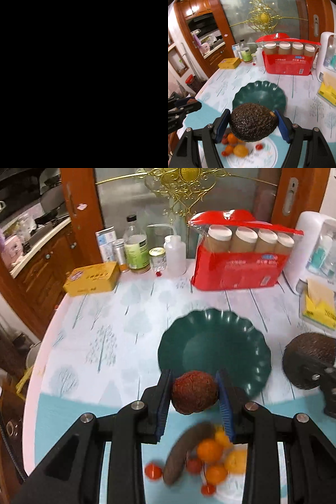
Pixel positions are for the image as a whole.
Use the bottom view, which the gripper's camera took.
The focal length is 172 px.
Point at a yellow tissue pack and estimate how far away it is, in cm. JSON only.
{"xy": [319, 309], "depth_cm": 39.9}
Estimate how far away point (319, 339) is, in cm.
13.6
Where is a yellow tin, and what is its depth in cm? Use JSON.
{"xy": [92, 278], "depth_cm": 45.2}
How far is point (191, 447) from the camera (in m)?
0.239
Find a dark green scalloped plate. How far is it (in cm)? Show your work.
Position in the image: (209, 342)
Endpoints: (163, 332), (271, 364)
Size in the image = √((271 - 163)² + (364 - 332)²) = 113 px
Actual size ≈ 24.6 cm
Depth = focal length · actual size / size in the image = 172 · 24.6 / 113 = 37.4 cm
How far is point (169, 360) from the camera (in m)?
0.347
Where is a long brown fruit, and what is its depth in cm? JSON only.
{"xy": [181, 456], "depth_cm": 22.7}
